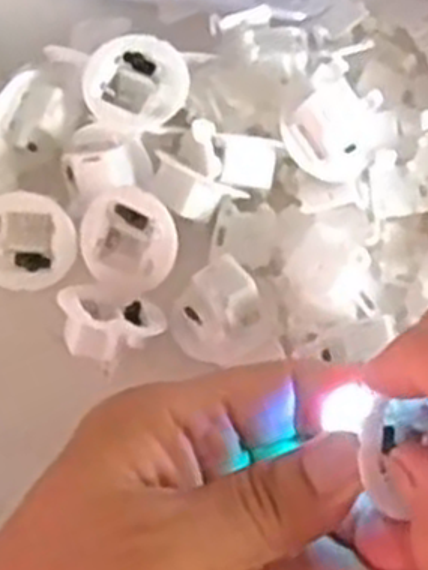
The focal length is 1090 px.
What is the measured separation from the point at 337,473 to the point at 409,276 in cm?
9.8

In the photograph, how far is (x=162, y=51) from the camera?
35.3cm

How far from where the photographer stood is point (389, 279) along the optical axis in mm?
332

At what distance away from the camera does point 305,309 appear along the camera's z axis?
329mm

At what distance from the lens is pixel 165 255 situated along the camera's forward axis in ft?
1.092

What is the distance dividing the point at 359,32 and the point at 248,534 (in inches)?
8.12

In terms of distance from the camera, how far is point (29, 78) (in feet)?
1.165

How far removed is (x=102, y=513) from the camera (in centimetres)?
24.4

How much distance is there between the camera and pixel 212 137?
342 mm

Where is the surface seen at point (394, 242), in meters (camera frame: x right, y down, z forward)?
(0.056, -0.013, 0.337)

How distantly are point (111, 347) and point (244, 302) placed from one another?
41 mm

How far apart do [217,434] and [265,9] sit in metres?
0.175

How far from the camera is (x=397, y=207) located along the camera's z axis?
0.338 m

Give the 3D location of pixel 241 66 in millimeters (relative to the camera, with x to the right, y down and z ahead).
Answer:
(9, -72, 360)

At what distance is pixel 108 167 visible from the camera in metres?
0.340

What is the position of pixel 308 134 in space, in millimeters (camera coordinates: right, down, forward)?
(30, -47, 338)
